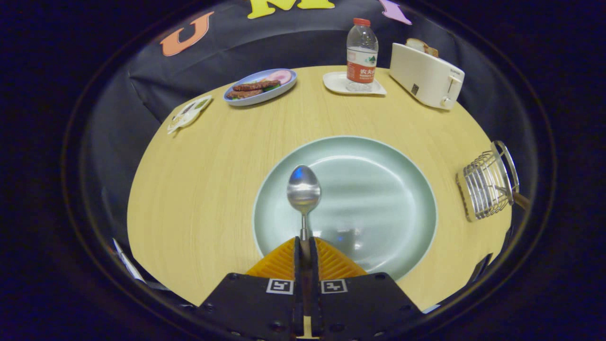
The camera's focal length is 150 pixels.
### From where the camera sits, does pixel column 400, row 213 lie nearer than pixel column 302, row 139? (yes/no)
Yes

### which one is more distant pixel column 370, row 136 or the plate near column 378, row 189
Answer in a sentence.
Pixel column 370, row 136 is further away.

### Distance of the spoon near column 303, row 189 from the lens? Tell me briefly.
Depth: 17.0 centimeters.

### Need the farther of pixel column 295, row 266 and pixel column 363, row 142 from the camera. Answer in a sentence.
My answer is pixel column 363, row 142.

### which of pixel column 393, row 170 and pixel column 324, row 80 does the camera see from farther away
Answer in a sentence.
It would be pixel column 324, row 80.

### Length of the straight line joining the spoon near column 303, row 189 and pixel column 393, row 170? Tell me briefly.
Somewhere around 11.9 centimeters.

